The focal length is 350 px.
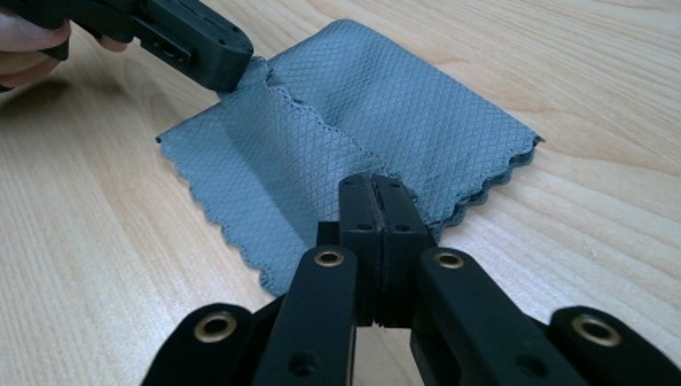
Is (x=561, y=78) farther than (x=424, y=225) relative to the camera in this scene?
Yes

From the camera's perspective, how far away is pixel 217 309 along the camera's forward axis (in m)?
0.06

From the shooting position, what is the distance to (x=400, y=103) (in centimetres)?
15.1

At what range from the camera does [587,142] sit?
143mm

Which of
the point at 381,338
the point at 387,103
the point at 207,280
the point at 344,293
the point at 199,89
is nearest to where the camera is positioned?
the point at 344,293

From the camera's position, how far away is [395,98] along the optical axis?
153 millimetres

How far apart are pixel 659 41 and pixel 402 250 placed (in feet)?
0.62

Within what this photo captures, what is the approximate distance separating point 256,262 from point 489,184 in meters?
0.09

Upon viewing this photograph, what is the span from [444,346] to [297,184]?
7.9cm

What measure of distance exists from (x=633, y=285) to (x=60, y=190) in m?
0.24

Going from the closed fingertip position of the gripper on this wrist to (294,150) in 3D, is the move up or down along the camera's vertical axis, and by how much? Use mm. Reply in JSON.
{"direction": "up", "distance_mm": 24}

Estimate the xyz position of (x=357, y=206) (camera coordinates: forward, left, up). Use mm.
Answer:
(87, -5, -3)

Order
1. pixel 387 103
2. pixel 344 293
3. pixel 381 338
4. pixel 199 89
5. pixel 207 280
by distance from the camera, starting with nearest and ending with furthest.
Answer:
1. pixel 344 293
2. pixel 381 338
3. pixel 207 280
4. pixel 387 103
5. pixel 199 89

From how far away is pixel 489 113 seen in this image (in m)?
0.13

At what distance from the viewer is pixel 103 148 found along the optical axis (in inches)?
6.96

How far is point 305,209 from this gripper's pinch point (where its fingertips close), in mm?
27

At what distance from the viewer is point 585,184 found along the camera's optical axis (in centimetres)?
13.3

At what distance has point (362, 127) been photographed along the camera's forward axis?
5.96 inches

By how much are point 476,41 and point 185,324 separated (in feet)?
0.63

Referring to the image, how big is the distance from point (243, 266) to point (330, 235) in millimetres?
57

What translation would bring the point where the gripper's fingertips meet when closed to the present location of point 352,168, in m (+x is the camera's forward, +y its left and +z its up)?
(0.003, 0.005, 0.017)

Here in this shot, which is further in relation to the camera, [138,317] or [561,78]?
[561,78]

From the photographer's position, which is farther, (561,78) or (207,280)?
(561,78)

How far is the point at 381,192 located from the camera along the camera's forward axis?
0.09m

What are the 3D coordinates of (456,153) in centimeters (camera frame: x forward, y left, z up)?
(12.6, -4.3, 1.5)

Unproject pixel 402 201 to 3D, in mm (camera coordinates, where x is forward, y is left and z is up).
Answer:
(89, -16, -2)

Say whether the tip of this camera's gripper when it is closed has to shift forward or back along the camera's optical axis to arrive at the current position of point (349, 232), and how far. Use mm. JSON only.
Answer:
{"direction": "back", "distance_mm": 35}
